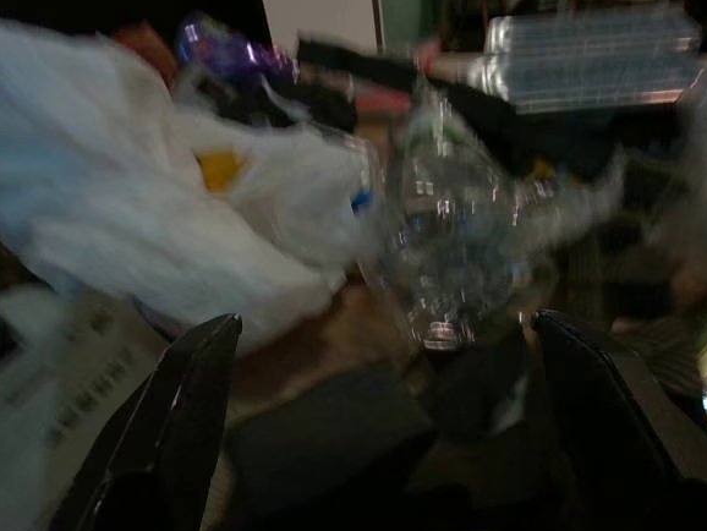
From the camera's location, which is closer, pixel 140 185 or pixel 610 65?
pixel 140 185

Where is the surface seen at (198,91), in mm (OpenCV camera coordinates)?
(-130, -146, 410)

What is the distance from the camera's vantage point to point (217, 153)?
0.211m

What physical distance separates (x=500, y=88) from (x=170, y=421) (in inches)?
11.44

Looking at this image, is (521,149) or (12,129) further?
(521,149)

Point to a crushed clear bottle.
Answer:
[448, 245]

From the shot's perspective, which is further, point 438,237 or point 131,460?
point 438,237

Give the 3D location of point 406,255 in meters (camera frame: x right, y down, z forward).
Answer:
(0.018, -0.004, 0.172)

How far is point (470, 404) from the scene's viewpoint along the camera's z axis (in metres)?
0.152

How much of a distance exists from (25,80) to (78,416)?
130 mm

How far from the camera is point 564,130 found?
28.2 cm

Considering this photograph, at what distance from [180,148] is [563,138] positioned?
0.679 feet

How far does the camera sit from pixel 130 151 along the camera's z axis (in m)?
0.187

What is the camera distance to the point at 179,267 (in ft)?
0.507

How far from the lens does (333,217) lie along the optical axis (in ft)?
0.732

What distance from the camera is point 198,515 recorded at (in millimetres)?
83

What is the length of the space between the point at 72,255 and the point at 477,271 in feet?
0.446

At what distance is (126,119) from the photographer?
0.194 metres
